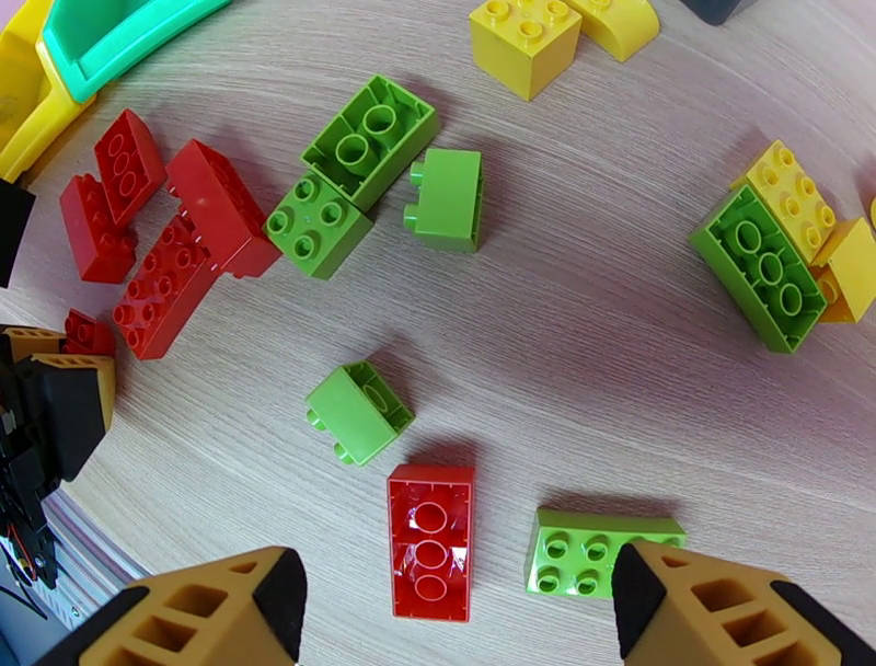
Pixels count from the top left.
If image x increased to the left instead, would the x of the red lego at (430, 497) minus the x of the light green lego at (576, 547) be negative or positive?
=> positive
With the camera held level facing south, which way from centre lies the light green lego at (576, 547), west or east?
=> west
